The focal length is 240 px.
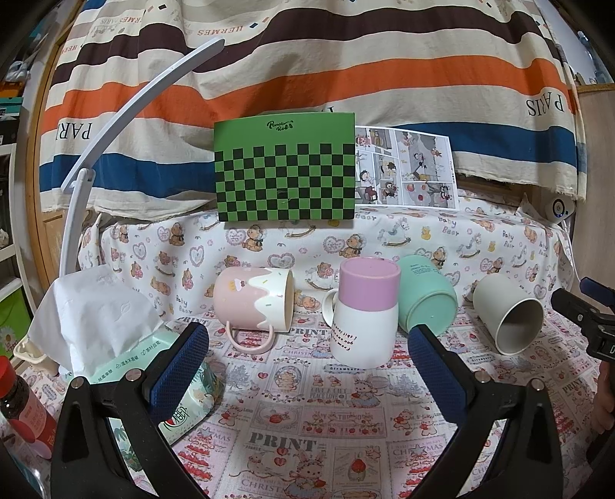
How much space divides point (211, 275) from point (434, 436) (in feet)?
1.11

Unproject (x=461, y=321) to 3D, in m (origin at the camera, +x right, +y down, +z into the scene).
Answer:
(0.238, 0.100, 0.296)

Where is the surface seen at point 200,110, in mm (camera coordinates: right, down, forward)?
(-169, -234, 299)

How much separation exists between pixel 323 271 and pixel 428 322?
0.520ft

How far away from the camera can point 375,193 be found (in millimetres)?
383

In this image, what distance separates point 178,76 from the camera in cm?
16.4

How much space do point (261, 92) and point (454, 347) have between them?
457mm

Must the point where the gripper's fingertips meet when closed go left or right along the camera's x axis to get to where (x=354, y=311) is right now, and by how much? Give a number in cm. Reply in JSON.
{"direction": "right", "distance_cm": 4.7}

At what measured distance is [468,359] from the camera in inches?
8.58

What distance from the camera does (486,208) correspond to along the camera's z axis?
0.38m

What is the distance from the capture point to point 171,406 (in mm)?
62

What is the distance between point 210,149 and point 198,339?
343mm

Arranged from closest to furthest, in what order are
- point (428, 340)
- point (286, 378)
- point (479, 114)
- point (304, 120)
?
point (428, 340), point (286, 378), point (304, 120), point (479, 114)

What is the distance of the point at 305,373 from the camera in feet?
0.75

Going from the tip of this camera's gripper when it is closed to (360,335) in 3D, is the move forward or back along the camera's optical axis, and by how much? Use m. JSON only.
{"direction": "forward", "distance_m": 0.093}

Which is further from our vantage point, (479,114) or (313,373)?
(479,114)

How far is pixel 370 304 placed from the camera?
0.706 ft

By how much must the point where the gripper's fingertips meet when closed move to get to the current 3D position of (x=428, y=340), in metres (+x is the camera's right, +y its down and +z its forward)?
(0.052, 0.001, -0.045)

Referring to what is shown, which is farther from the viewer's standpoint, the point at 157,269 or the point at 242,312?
the point at 157,269

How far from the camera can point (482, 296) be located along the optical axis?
0.891 ft

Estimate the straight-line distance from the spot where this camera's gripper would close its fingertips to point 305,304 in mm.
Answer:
220

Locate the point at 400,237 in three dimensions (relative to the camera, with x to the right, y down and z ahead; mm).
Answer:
(129, -27, 306)

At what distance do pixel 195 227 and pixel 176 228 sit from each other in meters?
0.04

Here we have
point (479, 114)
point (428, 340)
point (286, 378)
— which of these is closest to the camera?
point (428, 340)

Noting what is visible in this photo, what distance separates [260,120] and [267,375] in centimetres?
28.9

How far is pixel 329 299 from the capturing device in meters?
0.31

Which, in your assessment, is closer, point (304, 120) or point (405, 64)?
point (304, 120)
